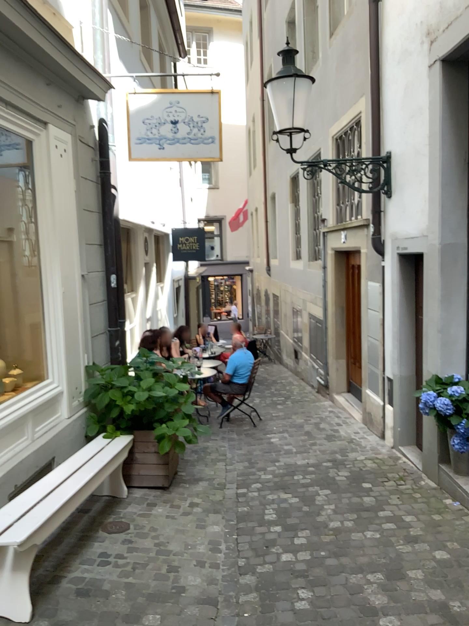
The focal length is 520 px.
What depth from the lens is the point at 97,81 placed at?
424 cm

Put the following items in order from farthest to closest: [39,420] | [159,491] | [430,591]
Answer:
[159,491] > [39,420] > [430,591]

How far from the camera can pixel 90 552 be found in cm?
327

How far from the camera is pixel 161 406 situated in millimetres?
4637

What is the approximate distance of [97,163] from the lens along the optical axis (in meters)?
4.95

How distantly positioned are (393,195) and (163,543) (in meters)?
3.56

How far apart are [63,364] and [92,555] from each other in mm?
1508

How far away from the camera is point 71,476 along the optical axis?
10.6 feet

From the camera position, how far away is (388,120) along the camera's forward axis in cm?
498

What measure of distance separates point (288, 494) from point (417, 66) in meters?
3.64

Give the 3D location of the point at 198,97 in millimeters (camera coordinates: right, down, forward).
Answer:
(-331, -1877, 4621)

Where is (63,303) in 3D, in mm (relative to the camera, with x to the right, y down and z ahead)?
(-1361, -63, 4152)

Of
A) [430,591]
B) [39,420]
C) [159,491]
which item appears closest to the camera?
[430,591]

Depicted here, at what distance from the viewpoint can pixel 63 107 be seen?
4.16 meters

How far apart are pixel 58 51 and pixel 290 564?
3.67m

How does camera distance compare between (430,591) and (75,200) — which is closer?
(430,591)

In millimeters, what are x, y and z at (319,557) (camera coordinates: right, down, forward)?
(513, 1493, 3182)

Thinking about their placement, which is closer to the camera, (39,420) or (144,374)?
(39,420)

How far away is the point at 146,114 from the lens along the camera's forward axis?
462 cm

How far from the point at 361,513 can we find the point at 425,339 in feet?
4.98

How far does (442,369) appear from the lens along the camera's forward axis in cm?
426

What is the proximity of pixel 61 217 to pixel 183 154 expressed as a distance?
4.14ft
